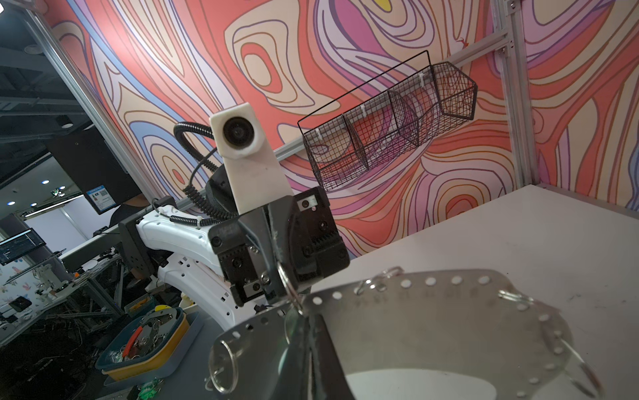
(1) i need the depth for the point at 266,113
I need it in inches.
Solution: approximately 24.4 in
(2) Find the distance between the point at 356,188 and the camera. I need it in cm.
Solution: approximately 69.2 cm
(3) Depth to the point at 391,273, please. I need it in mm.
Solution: approximately 104 mm
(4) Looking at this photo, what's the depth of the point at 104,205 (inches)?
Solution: approximately 28.1 in
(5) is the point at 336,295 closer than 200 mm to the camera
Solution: yep
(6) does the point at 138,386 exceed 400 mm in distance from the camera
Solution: yep
